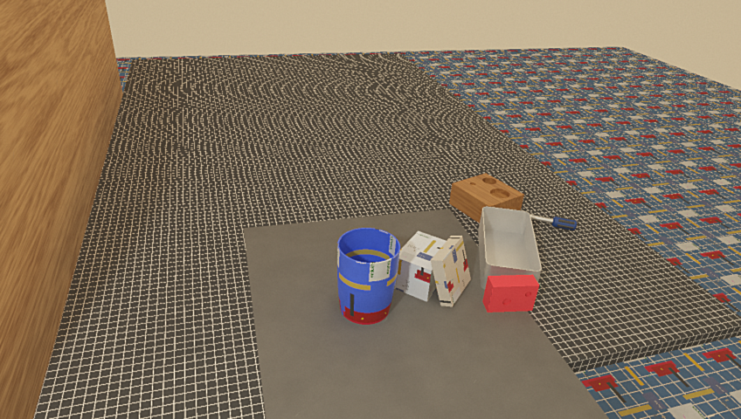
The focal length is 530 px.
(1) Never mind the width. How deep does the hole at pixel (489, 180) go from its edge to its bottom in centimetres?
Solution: 1.3
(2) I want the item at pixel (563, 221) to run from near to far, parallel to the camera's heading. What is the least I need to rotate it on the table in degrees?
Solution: 75
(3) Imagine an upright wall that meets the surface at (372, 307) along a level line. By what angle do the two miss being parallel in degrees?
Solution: 5
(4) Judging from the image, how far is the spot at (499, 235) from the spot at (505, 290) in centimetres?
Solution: 23.3
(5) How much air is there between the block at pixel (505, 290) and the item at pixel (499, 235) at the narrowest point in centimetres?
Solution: 1.1
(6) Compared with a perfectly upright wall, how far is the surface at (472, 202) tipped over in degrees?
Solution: 1
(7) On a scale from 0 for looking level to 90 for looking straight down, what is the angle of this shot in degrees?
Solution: 31
